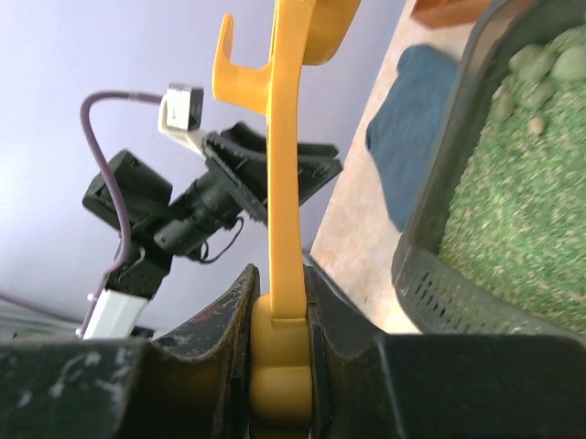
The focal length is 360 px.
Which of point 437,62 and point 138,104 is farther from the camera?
point 138,104

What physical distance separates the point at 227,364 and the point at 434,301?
12.44 inches

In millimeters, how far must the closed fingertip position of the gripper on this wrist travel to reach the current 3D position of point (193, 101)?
243

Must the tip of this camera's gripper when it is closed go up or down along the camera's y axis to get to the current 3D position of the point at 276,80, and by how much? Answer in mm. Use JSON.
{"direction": "up", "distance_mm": 66}

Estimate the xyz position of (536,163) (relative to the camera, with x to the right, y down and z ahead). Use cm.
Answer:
(23.9, -5.8, 34.8)

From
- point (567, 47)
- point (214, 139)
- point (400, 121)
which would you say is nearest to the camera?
point (214, 139)

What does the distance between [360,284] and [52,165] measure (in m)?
0.616

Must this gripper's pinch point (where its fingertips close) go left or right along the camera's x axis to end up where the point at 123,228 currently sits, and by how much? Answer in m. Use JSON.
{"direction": "left", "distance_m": 0.165}

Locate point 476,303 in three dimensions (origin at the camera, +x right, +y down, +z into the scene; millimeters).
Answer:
(160, 71, 311)

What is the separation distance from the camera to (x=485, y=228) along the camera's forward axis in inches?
14.71

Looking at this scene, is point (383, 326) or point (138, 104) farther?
point (138, 104)

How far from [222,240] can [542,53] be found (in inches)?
25.80

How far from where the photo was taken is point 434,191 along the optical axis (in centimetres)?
40.7

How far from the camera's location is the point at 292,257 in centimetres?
10.6

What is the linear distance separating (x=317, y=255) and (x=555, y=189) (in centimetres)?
50.3

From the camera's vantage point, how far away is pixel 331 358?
69 millimetres

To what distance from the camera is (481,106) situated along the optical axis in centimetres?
39.2

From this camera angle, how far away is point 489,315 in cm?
29.6

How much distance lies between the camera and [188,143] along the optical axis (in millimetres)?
336

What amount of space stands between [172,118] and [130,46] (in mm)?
441

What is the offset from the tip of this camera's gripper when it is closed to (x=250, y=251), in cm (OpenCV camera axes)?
(-9.6, 4.7, 69.8)

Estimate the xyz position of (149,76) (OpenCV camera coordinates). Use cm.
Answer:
(-27.3, -27.9, 67.9)

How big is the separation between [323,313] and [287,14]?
0.094m

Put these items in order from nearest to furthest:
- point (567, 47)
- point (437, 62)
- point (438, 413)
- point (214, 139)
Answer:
point (438, 413), point (214, 139), point (567, 47), point (437, 62)

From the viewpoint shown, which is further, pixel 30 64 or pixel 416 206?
pixel 30 64

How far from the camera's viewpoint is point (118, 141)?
695mm

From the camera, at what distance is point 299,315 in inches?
3.96
